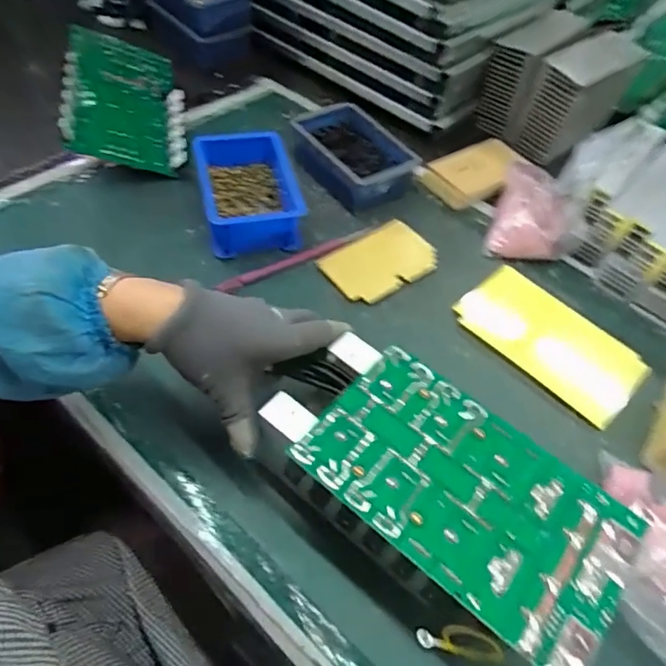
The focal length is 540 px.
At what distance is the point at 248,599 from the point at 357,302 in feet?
0.957

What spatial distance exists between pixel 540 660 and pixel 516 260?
0.420 metres

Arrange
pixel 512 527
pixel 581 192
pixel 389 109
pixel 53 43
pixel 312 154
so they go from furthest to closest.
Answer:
pixel 53 43 → pixel 389 109 → pixel 312 154 → pixel 581 192 → pixel 512 527

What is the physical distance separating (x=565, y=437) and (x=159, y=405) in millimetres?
359

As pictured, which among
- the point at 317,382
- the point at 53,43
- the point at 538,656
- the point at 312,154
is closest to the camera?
the point at 538,656

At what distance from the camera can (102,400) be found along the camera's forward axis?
457 millimetres

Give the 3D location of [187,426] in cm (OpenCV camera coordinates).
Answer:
(-12.3, 7.8, 45.2)

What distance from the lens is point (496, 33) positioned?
70.5 cm

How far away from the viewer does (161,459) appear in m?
0.436

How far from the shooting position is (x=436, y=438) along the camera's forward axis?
14.74 inches

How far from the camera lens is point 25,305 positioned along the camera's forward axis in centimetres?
33.7

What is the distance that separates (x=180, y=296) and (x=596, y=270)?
1.537 ft

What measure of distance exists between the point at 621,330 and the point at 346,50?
52.5 cm

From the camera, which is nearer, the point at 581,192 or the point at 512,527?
the point at 512,527

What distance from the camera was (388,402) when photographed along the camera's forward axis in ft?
1.275

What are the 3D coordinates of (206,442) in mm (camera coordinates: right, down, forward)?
(-104, 90, 445)

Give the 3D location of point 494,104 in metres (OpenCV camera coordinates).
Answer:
(0.222, -0.314, 0.738)

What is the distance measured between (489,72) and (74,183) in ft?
1.796

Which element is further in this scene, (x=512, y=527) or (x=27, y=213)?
(x=27, y=213)

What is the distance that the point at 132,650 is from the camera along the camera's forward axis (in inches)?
19.39

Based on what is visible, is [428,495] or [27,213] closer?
[428,495]

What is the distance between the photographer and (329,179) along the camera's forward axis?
64.9 cm

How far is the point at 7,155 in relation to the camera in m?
0.755
